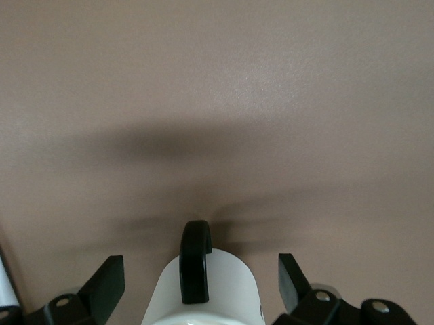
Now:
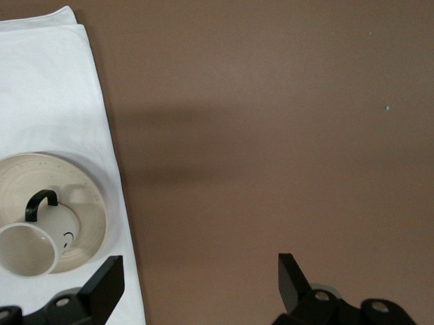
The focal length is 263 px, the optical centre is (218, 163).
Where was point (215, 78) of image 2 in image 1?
[162, 37]
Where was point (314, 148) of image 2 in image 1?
[395, 161]
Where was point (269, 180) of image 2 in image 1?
[305, 238]
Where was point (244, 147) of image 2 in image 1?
[243, 175]
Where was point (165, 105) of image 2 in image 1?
[67, 107]
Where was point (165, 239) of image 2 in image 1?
out of view
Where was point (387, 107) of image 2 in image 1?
out of view
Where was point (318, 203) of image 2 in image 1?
[415, 274]
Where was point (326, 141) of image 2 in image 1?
[421, 142]
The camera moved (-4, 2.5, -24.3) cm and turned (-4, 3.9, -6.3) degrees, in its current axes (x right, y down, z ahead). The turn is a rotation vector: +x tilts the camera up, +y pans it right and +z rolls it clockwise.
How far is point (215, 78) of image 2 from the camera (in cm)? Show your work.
In image 1: (162, 37)
Lens distortion: small
Without the rotation = (162, 37) rotated by (4, -3.9, 6.3) degrees = (157, 5)
Shift in y = 5 - 78 = -73 px
Pixels from centre = 5 - 163 = -158 px
Depth = (focal length * move down - pixels from centre * move ahead) / shift = (263 * 2.5 - (-158) * (-24.3)) / (-73) = (657.5 - 3839.4) / (-73) = -3181.9 / (-73) = 43.6 cm
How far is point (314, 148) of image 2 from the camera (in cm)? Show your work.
In image 1: (395, 161)
Lens distortion: small
Without the rotation = (395, 161) rotated by (4, -3.9, 6.3) degrees = (370, 161)
Shift in x = 370 - 314 = 56 px
Pixels from centre = 370 - 218 = 152 px
Depth = (focal length * move right - pixels from centre * move ahead) / shift = (263 * (-4) - 152 * (-24.3)) / 56 = (-1052 - (-3693.6)) / 56 = 2641.6 / 56 = 47.2 cm
